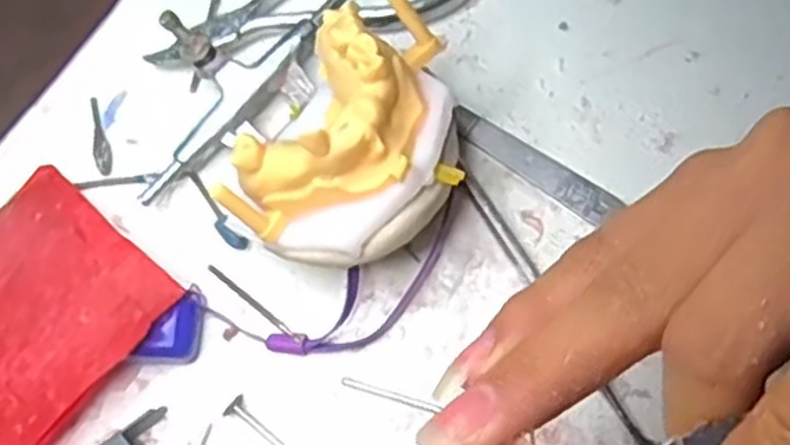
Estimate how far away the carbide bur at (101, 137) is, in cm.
29.7
